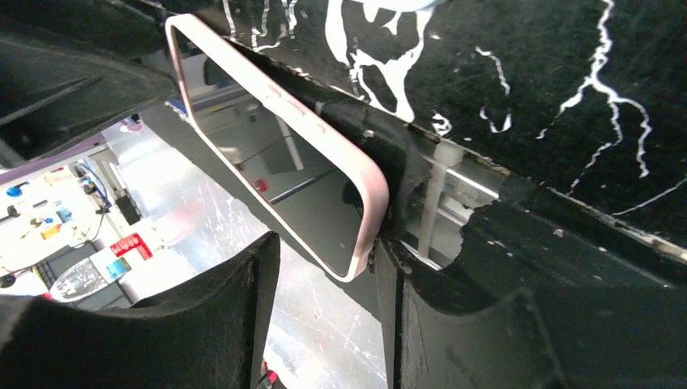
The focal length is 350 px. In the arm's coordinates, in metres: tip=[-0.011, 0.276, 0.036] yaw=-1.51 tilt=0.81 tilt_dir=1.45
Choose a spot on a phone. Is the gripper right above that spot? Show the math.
Phone: pixel (309, 174)
Where the gripper would land: (338, 230)
Gap right in the image: about -0.019 m
Gap up in the image: about 0.019 m
Image right, in the arm's axes = (cos(yaw), sin(yaw)) = (cos(-1.51), sin(-1.51)) = (0.061, -0.998)
Image up, in the arm's axes = (-sin(yaw), cos(yaw)) = (0.998, 0.061)
Move = gap right * image right + gap up * image up = -0.019 * (0.061, -0.998) + 0.019 * (0.998, 0.061) = (0.018, 0.020) m
Target = tip + move = (-0.011, 0.276) + (0.018, 0.020) = (0.007, 0.296) m
Length of the move = sqrt(0.018^2 + 0.020^2) = 0.027 m
Lined up (within 0.02 m)? 0.027 >= 0.02, so no
